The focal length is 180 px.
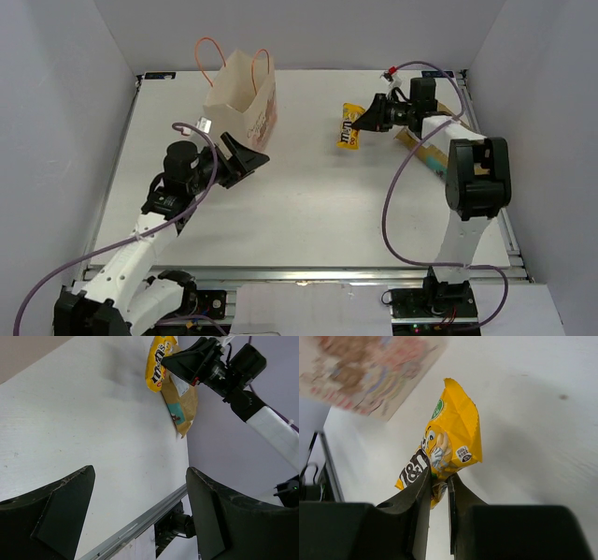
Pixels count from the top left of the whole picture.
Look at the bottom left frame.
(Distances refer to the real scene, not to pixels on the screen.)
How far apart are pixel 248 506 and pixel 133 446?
0.418 metres

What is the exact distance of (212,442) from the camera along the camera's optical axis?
0.788m

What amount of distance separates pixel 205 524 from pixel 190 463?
2.536ft

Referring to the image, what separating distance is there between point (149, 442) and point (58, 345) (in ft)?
1.057

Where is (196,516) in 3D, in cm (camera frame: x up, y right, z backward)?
(-4.2, 3.2, -11.6)

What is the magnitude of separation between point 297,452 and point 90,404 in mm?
449

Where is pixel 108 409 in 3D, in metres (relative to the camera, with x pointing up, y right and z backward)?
(0.090, -0.084, -0.406)

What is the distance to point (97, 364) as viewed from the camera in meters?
0.384

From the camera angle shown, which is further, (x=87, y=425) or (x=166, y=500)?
(x=166, y=500)

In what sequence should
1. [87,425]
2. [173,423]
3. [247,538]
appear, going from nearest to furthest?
[247,538] < [87,425] < [173,423]

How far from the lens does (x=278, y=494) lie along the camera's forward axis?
416 millimetres

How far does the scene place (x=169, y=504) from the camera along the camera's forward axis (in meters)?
0.631

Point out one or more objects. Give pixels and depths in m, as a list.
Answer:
- small green indicator light (294, 487): 0.402 m

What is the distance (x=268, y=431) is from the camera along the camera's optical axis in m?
0.412

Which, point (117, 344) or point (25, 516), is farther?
point (117, 344)

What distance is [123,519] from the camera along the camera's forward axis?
1.427 feet

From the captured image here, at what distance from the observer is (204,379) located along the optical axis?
1.393 ft

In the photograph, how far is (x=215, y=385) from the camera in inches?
17.31
